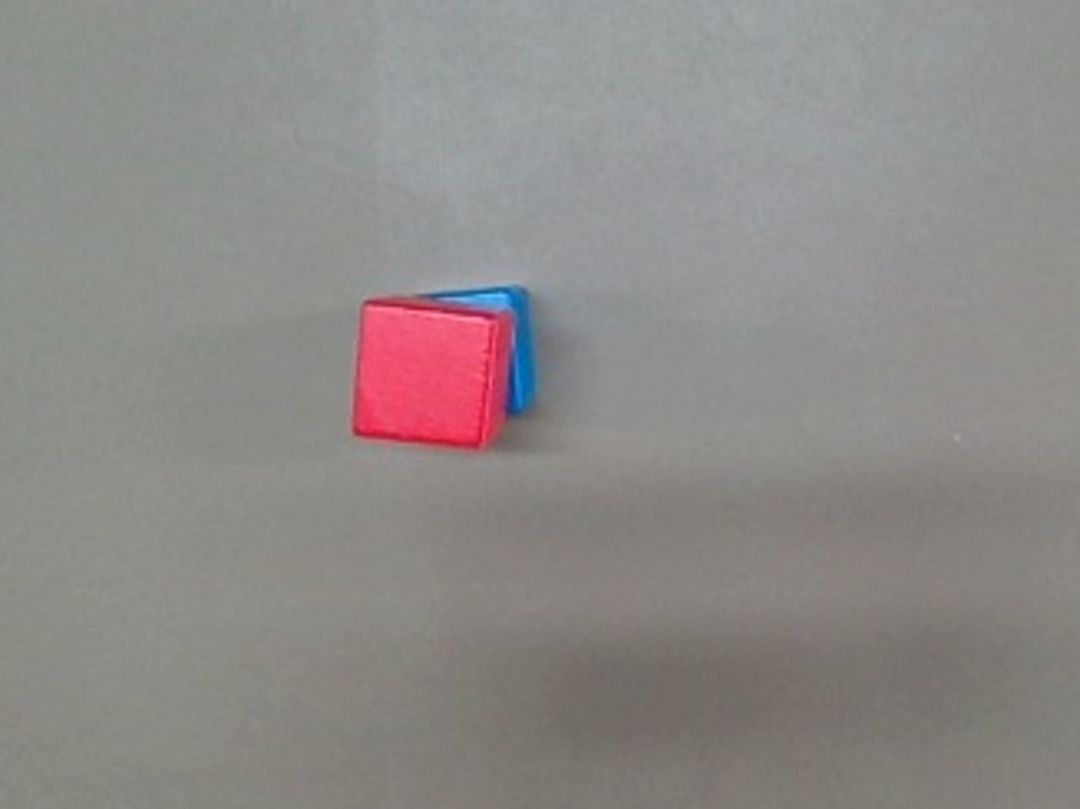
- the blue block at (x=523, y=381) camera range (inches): 20.3
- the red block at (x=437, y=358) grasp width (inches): 2.1
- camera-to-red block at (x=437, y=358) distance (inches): 17.8
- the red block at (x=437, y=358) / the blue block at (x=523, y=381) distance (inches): 2.7
